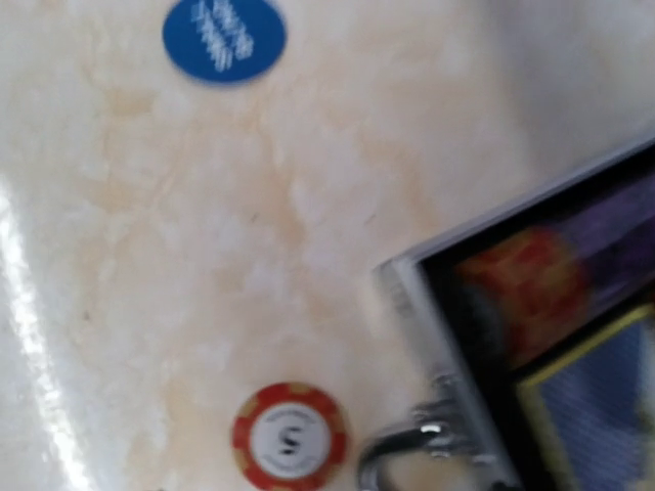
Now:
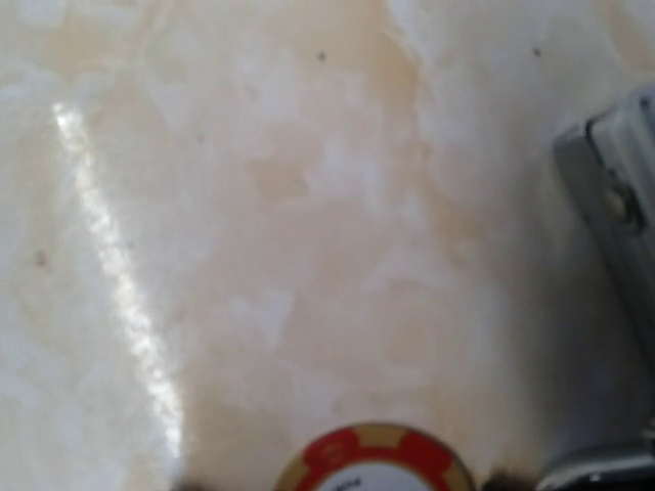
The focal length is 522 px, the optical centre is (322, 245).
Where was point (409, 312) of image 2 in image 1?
[294, 355]
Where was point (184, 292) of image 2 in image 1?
[173, 339]
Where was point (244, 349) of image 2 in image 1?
[204, 372]
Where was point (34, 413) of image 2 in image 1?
[72, 408]
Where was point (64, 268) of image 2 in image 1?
[101, 322]
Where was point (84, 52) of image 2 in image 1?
[120, 198]
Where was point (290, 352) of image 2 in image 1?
[229, 374]
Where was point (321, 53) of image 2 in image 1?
[255, 215]
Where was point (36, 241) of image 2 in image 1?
[84, 305]
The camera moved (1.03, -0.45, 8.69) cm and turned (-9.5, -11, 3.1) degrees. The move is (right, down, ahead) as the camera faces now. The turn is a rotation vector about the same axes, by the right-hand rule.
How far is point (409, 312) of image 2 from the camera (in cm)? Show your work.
Match in image 1: (294, 355)
Lens distortion: small
Without the rotation = (294, 355) rotated by (9.5, 11, -3.1) degrees = (398, 266)
Shift in y = 266 - 312 = -46 px
Pixels from centre = 266 - 245 = 21 px
Depth = (focal length × move down - pixels from centre × move ahead) / shift = (522 × (-0.45) - 21 × 8.69) / (-46) = (-234.9 - 182.49) / (-46) = -417.39 / (-46) = 9.1 cm
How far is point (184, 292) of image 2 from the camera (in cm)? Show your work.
Match in image 1: (173, 339)
Lens distortion: small
Without the rotation = (173, 339) rotated by (9.5, 11, -3.1) degrees = (281, 254)
Shift in x = 281 - 184 = 97 px
Pixels from centre = 281 - 322 = -41 px
Depth = (focal length × move right - pixels from centre × move ahead) / shift = (522 × 1.03 - (-41) × 8.69) / 97 = (537.66 - (-356.29)) / 97 = 893.95 / 97 = 9.2 cm
